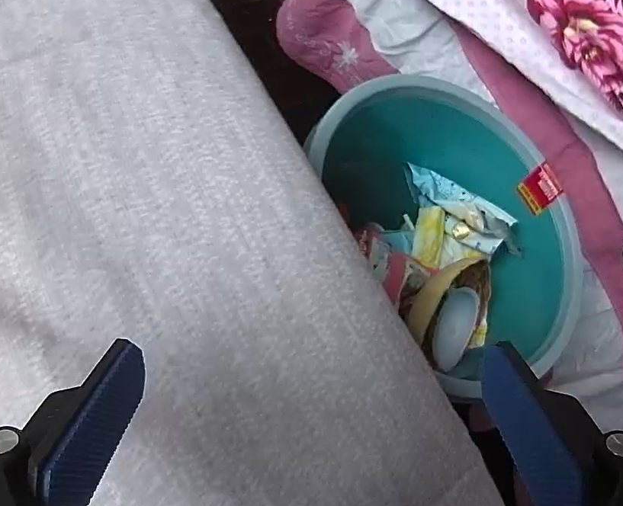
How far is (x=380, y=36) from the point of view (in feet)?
1.750

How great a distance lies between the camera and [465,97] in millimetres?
345

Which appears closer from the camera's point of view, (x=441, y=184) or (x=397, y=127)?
(x=397, y=127)

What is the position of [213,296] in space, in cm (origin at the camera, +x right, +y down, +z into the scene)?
(-3.6, 1.6, 17.0)

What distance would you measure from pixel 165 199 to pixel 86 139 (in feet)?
0.142

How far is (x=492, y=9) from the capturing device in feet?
1.211

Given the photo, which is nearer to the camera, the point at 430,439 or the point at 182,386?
the point at 182,386

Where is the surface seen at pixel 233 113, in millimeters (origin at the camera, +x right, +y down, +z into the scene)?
(-34, -62, 199)

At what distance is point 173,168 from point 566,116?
35.4 cm

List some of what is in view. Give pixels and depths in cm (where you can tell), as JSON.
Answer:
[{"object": "bin", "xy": [399, 140], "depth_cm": 38.4}, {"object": "trash", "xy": [438, 262]}]

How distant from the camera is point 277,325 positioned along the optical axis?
0.175m

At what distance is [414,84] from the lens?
0.330 meters

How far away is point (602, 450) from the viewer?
6.7cm

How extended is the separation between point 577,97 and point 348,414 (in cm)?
32.7

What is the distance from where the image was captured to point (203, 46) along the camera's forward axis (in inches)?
8.11

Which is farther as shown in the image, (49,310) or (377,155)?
(377,155)

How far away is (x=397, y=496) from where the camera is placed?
164mm

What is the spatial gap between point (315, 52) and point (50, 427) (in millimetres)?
634
